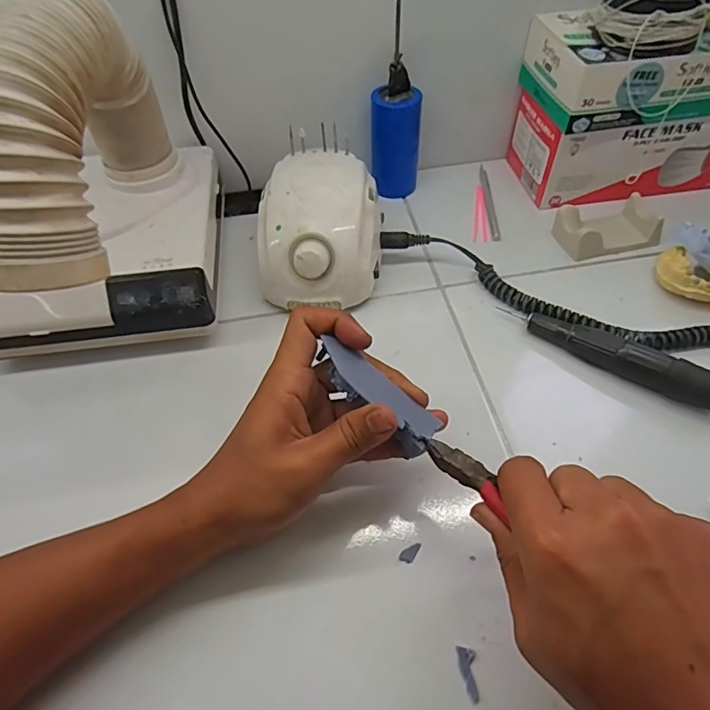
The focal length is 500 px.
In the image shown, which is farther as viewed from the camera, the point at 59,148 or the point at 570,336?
the point at 570,336

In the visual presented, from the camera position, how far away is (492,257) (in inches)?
18.83

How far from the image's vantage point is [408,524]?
329mm

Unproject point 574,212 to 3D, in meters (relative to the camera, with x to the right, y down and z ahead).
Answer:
(0.210, -0.137, 0.480)

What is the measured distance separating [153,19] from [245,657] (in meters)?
0.480

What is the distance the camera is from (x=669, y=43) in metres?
0.402

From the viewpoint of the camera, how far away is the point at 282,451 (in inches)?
11.01

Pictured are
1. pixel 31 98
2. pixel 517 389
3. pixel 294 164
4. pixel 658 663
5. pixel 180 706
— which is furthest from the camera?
pixel 294 164

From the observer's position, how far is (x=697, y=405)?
0.357m

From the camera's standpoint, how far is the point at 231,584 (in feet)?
1.009

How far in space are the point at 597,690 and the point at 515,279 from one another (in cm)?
32.9

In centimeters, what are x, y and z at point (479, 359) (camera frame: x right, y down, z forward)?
(10.2, 0.3, 41.0)

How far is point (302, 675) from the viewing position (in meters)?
0.292

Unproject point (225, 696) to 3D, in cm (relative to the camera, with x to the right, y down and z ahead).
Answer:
(-7.3, 19.4, 28.5)

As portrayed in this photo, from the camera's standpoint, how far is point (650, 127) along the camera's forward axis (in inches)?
18.10

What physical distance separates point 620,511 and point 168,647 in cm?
25.4

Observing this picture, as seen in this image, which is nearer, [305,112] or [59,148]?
[59,148]

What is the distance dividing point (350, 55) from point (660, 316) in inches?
14.08

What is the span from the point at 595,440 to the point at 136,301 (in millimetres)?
357

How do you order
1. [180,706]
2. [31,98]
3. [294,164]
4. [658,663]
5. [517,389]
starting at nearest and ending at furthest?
[658,663], [31,98], [180,706], [517,389], [294,164]

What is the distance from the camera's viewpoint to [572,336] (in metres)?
0.398

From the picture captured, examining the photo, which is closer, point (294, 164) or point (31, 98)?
point (31, 98)

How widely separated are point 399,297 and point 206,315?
0.558ft
